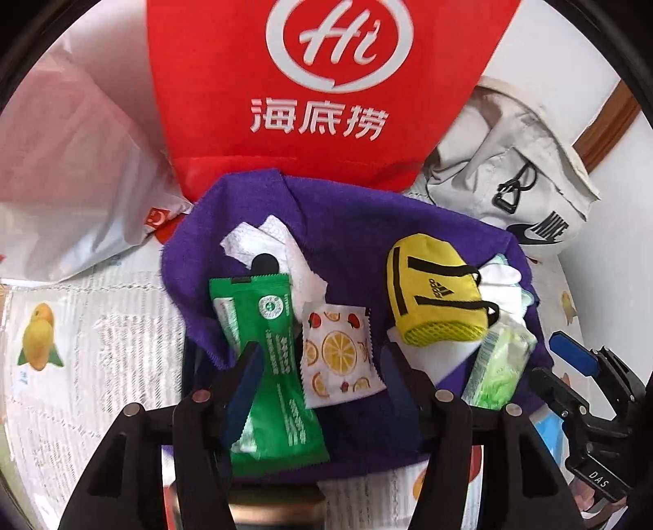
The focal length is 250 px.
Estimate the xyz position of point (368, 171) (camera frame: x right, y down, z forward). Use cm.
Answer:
(4.0, -9.8, 20.0)

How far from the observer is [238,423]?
0.075 metres

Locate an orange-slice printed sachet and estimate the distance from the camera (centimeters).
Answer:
[338,350], 15.5 centimeters

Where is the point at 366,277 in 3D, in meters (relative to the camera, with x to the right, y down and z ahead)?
(0.035, -0.005, 0.202)

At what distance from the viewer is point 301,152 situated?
6.76 inches

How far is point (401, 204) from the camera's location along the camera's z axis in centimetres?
20.8

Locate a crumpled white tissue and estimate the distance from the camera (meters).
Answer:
(278, 248), 0.178 meters

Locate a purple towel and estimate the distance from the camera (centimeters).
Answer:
(347,228), 20.9 centimeters

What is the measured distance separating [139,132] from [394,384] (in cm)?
23.2

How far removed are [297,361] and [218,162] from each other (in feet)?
0.512

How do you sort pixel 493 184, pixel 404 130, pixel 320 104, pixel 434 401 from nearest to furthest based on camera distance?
1. pixel 434 401
2. pixel 320 104
3. pixel 404 130
4. pixel 493 184

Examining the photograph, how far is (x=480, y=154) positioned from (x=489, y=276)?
0.122m

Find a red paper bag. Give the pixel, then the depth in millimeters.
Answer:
[318, 90], 124 millimeters

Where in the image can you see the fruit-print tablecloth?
(81, 346)

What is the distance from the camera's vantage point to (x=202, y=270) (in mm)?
144

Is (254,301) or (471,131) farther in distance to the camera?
(471,131)

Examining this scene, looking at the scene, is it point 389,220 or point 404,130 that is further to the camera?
point 389,220

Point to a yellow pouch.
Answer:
(432, 298)

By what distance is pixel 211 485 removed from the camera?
0.041 metres

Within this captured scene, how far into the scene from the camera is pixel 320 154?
6.94 inches

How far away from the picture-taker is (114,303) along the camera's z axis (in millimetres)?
148

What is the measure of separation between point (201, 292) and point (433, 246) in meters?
0.183

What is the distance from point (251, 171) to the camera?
0.177m
